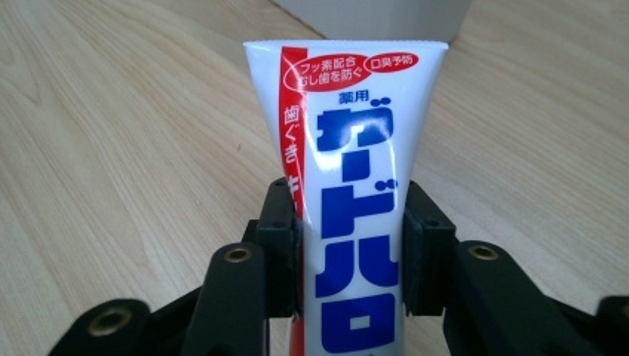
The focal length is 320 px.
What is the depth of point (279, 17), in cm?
22.0
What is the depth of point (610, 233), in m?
0.146
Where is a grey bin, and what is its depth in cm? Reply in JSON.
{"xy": [374, 15], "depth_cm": 15.6}
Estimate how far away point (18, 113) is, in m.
0.206
